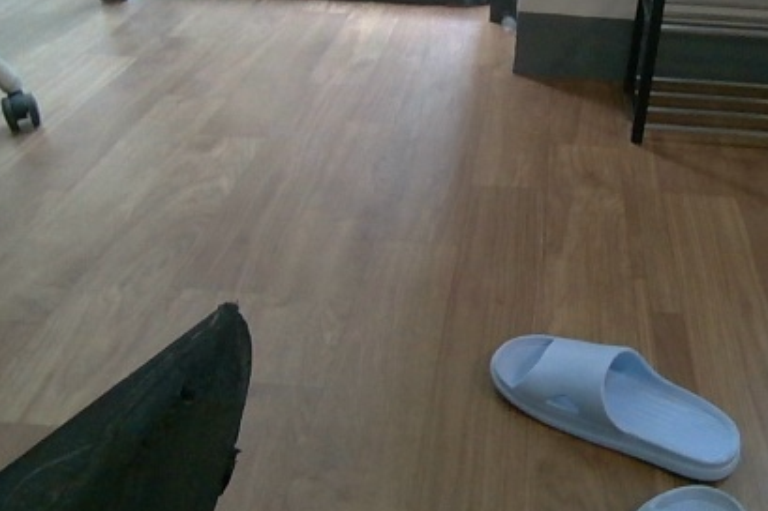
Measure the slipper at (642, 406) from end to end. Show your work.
Actual size: about 23.4 cm
Edge pixels: (496, 352), (738, 443)
Size in the image = sqrt((738 - 496)^2 + (443 - 352)^2) = 259 px
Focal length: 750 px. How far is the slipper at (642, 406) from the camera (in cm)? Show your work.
Distance = focal length * actual size / size in the image = 750 * 23.4 / 259 = 67.8 cm
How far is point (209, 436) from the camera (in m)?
0.087
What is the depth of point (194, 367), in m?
0.084
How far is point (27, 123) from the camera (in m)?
1.185
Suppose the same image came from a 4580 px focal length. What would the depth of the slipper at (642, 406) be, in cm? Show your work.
Distance = focal length * actual size / size in the image = 4580 * 23.4 / 259 = 413.8 cm
